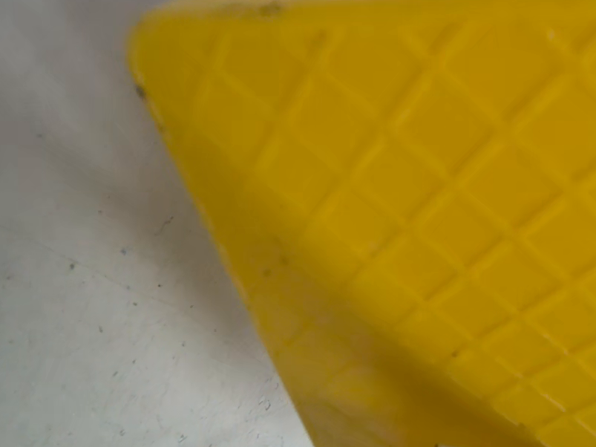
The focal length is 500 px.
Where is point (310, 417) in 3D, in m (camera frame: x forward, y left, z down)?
(0.103, -0.003, 0.036)

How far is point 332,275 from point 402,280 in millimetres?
11

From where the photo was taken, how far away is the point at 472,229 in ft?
0.20

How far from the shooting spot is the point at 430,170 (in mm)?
58

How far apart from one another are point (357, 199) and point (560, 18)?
0.03 metres

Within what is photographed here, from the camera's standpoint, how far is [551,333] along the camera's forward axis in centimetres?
6.5

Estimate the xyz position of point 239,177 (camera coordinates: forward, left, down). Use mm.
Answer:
(72, 7, -6)

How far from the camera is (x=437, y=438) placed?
0.09 meters

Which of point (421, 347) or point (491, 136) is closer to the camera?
point (491, 136)

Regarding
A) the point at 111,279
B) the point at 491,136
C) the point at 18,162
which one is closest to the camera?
the point at 491,136

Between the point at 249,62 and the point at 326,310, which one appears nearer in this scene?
the point at 249,62

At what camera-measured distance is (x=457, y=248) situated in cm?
6.3

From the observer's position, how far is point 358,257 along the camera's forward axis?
0.07m

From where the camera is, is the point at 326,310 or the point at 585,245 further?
the point at 326,310

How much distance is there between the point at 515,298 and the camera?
2.52 inches

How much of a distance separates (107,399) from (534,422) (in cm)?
12.2

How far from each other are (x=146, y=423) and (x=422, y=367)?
116 mm

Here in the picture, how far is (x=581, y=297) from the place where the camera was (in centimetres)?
5.9

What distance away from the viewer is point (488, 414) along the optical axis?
0.08m

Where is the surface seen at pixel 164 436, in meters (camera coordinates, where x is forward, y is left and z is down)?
(0.178, 0.039, 0.063)

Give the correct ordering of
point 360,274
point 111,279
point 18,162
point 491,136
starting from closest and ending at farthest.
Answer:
point 491,136
point 360,274
point 18,162
point 111,279
